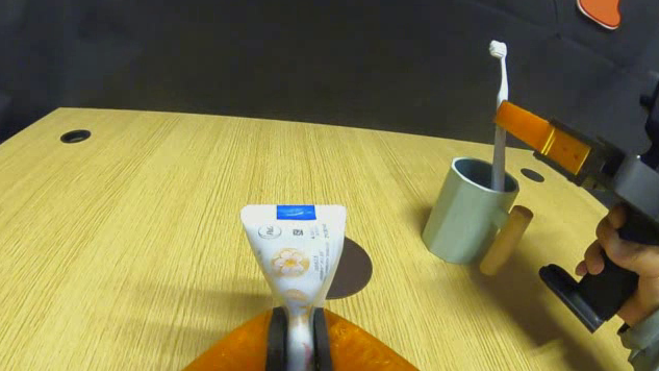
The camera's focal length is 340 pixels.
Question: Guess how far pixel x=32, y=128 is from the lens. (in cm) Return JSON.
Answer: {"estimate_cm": 46}

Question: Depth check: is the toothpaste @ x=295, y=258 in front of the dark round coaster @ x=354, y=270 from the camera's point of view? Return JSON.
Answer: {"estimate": true}

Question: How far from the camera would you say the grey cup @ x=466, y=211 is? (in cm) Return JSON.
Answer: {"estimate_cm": 33}

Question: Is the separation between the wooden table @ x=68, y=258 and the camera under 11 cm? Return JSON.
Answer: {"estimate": false}

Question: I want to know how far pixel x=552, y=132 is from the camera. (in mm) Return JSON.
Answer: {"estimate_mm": 220}

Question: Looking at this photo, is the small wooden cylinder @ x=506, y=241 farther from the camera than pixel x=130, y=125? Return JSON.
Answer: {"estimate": false}

